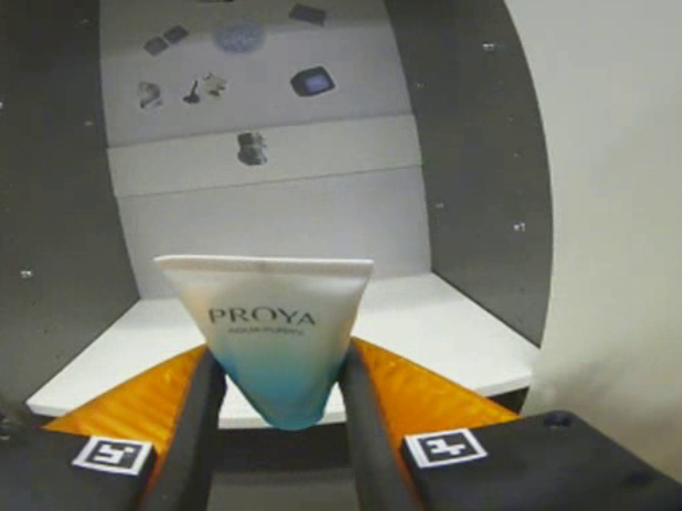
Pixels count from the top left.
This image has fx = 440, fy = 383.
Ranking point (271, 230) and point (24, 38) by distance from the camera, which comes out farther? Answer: point (271, 230)
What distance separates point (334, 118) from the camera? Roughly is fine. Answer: 54cm
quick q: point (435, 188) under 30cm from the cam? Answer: no
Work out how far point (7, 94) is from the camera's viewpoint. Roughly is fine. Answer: 27cm
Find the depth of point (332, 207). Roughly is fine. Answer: 56cm
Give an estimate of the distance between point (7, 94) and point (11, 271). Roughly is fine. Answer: 17cm
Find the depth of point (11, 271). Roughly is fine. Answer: 27cm
